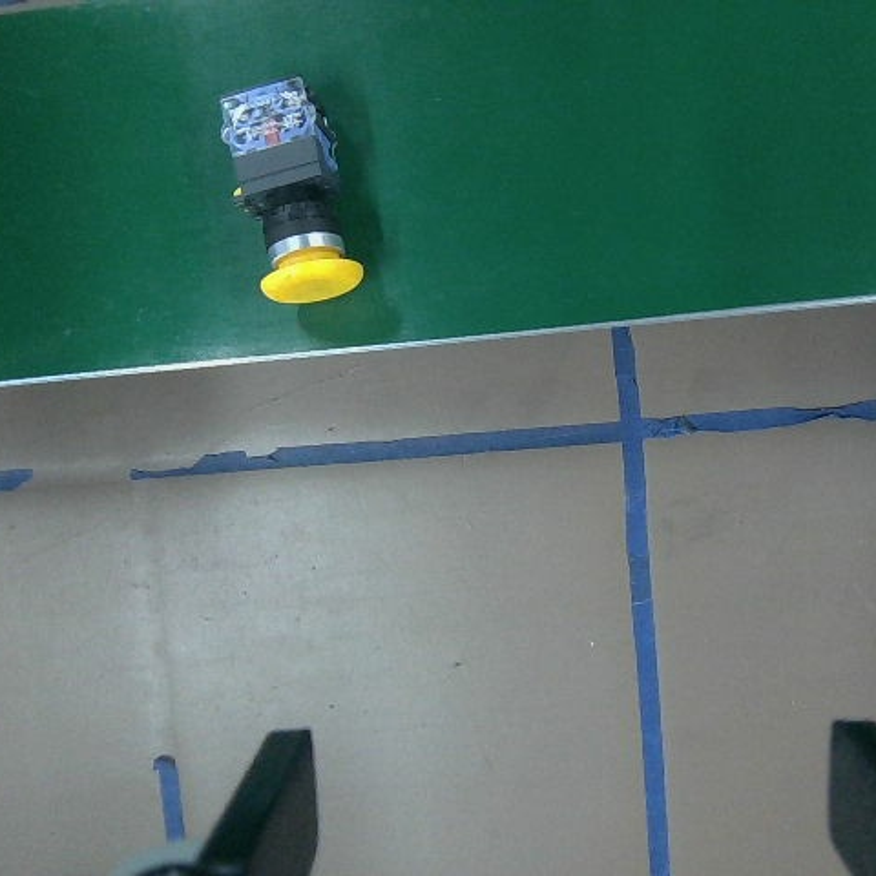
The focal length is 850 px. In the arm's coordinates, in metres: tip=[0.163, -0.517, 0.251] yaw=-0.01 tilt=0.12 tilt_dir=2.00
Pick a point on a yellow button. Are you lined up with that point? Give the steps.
Yellow button: at (291, 183)
Going straight down, the gripper lands at: (560, 559)
Gap right in the picture ≈ -0.096 m
Gap up in the picture ≈ 0.154 m
Picture right, in the arm's axes = (cos(yaw), sin(yaw)) = (cos(-0.01), sin(-0.01)) = (1.000, -0.010)
Picture up, in the arm's axes = (-sin(yaw), cos(yaw)) = (0.010, 1.000)
Move = gap right × picture right + gap up × picture up = -0.096 × (1.000, -0.010) + 0.154 × (0.010, 1.000) = (-0.094, 0.155) m
New position = tip + move = (0.163, -0.517) + (-0.094, 0.155) = (0.069, -0.362) m
Length of the move = √((-0.094)² + 0.155²) = 0.181 m
Lined up (within 0.02 m)? 0.181 ≥ 0.02, so no
